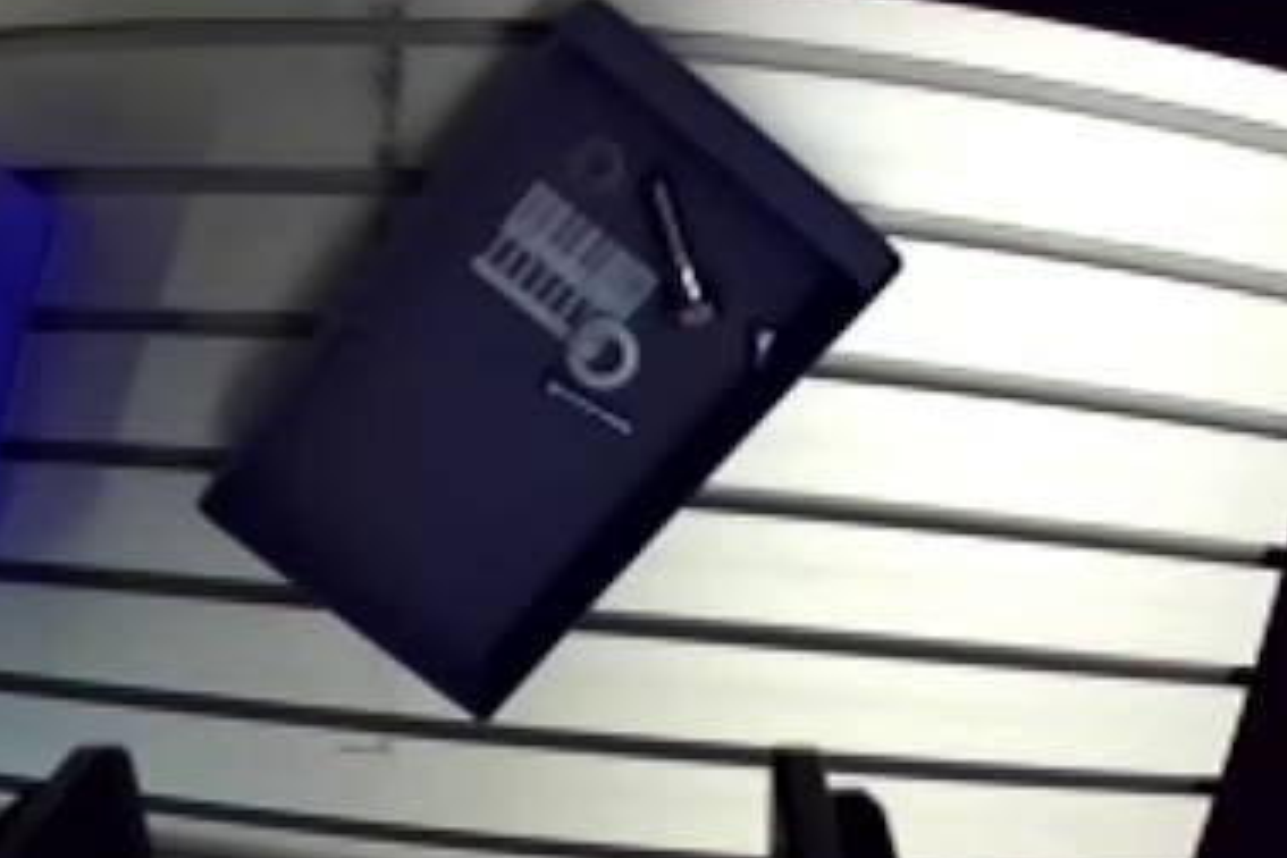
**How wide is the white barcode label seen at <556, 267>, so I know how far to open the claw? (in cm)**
4.9

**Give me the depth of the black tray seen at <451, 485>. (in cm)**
43.6

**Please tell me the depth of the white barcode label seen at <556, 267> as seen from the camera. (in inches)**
15.9

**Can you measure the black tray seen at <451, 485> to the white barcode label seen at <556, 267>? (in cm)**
8.3

